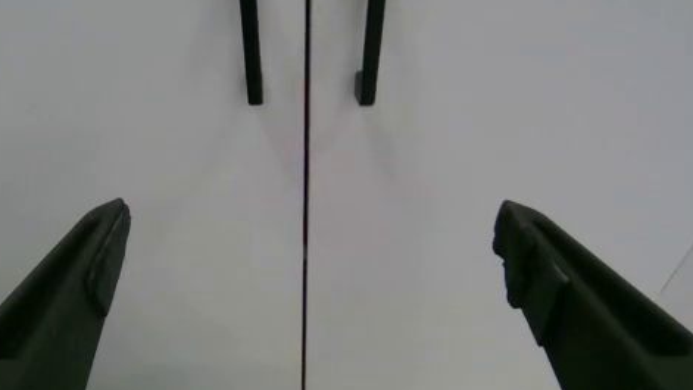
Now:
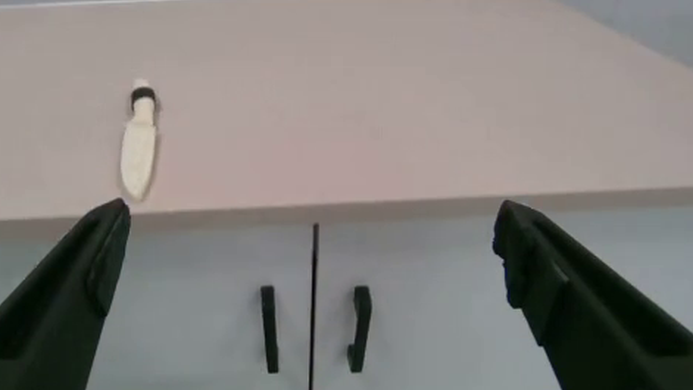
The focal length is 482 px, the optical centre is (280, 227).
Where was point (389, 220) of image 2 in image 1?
out of view
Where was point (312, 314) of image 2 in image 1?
[308, 12]
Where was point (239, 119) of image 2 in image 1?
out of view
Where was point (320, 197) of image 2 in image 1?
out of view
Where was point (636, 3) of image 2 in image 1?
out of view
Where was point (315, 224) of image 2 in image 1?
out of view
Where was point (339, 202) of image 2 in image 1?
out of view
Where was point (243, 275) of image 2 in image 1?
out of view
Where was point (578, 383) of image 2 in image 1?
on the gripper
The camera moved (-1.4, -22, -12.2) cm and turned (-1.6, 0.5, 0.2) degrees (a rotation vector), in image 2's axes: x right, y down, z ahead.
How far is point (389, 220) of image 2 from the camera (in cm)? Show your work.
Same point in image 1: out of view, so can't triangulate
Depth by eye: about 34.2 cm
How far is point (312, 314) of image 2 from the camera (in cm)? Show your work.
Same point in image 1: (308, 12)
Lens distortion: small
Without the rotation = (308, 12) rotated by (1.6, -0.5, -0.2) degrees = (303, -4)
Parallax in y = -4 - 314 = -318 px
Pixels from centre = -4 - 227 = -231 px
Depth = (focal length * move down - pixels from centre * move ahead) / parallax = (482 * (-22) - (-231) * (-12.2)) / (-318) = (-10604 - 2818.2) / (-318) = -13422.2 / (-318) = 42.2 cm
